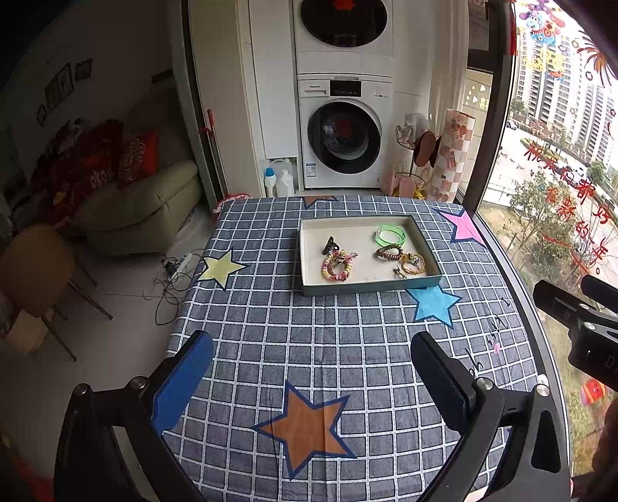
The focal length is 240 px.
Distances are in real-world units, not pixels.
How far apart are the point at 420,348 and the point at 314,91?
1.547 m

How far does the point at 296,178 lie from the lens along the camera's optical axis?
1.693 m

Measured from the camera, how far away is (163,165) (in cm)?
129.9

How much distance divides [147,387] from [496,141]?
5.028ft

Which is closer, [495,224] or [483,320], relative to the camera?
[483,320]

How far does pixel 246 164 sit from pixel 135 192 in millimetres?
669

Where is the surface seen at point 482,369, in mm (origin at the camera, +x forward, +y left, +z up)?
(327, -317, -195)

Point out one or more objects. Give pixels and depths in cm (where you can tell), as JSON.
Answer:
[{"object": "chair", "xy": [35, 267]}, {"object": "table", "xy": [348, 348], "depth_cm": 38.6}, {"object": "brown bead bracelet", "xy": [388, 253]}, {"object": "green bangle", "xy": [390, 234]}, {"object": "pastel bead bracelet", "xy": [337, 268]}, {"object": "shallow grey tray", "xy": [309, 255], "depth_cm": 53.8}]

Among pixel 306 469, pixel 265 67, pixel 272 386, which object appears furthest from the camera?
pixel 265 67

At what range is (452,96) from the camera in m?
0.966

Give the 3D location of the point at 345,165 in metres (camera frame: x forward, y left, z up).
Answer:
(1.472, -0.224, 0.648)

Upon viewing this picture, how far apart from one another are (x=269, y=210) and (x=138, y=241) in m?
1.020

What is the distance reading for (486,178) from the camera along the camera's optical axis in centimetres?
106.7

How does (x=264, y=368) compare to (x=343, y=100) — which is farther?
(x=343, y=100)

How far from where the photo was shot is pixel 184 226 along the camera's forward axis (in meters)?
1.527

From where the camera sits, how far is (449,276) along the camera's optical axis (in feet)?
1.573

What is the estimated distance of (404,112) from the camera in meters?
1.254

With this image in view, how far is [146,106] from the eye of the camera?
119.2 cm
